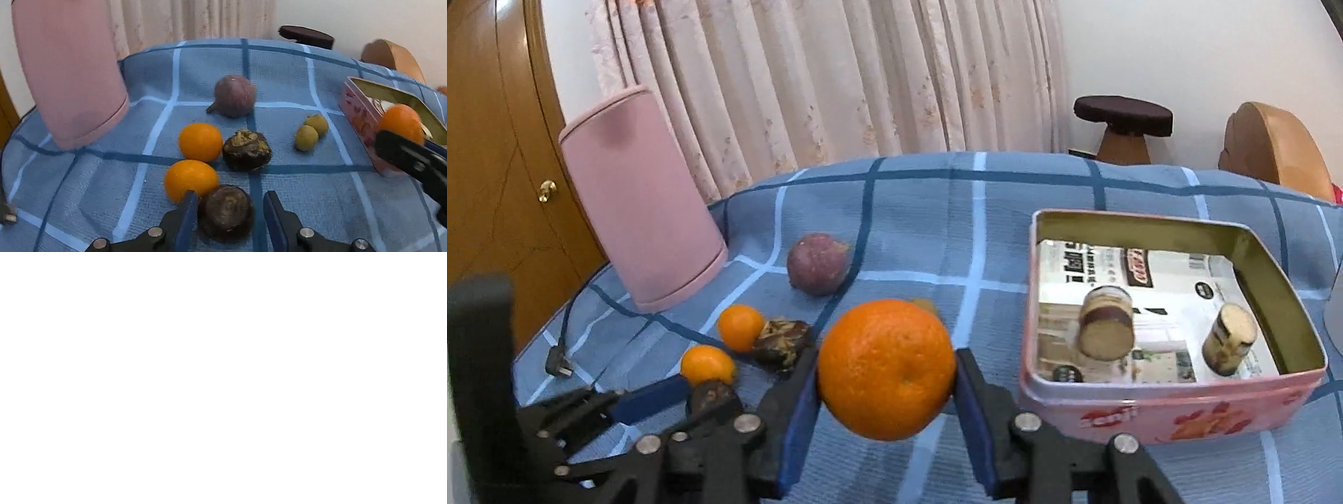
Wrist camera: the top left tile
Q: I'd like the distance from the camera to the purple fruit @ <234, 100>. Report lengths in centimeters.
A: Maybe 19.9cm.
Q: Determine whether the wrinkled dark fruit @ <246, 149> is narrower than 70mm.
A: Yes
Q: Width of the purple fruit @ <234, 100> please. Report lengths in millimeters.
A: I'd put it at 48mm.
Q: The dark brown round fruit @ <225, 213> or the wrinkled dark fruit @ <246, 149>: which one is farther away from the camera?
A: The wrinkled dark fruit is further away.
